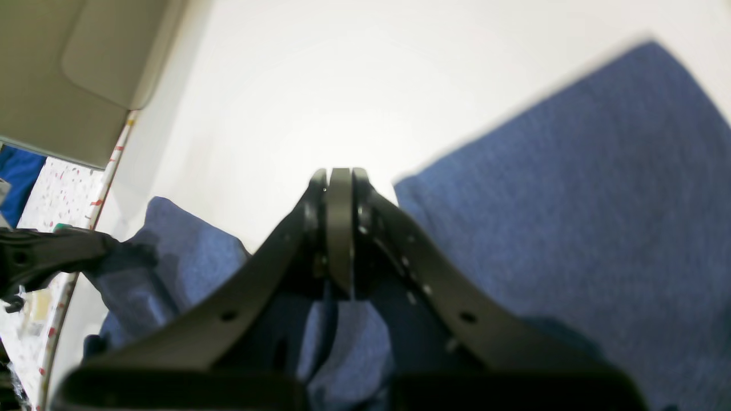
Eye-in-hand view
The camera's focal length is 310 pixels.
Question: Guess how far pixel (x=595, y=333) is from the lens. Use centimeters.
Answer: About 14.2cm from the camera.

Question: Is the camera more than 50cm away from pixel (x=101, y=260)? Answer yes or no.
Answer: no

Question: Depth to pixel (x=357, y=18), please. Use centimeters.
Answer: Around 27.5cm.

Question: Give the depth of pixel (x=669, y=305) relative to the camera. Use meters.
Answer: I'd say 0.131m.

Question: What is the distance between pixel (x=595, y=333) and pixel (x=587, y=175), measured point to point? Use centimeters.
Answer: approx 7.6cm

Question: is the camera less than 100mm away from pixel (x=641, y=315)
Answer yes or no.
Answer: no

